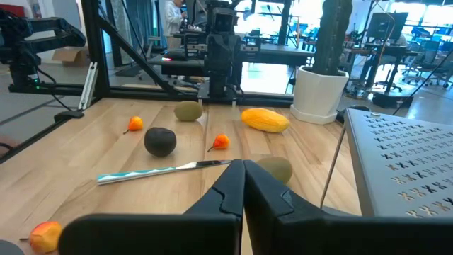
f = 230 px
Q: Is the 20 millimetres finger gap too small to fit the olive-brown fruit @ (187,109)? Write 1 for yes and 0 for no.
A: 1
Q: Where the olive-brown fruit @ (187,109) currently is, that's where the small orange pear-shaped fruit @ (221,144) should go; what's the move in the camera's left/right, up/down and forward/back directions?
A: 86 millimetres to the left / 80 millimetres up / 116 millimetres forward
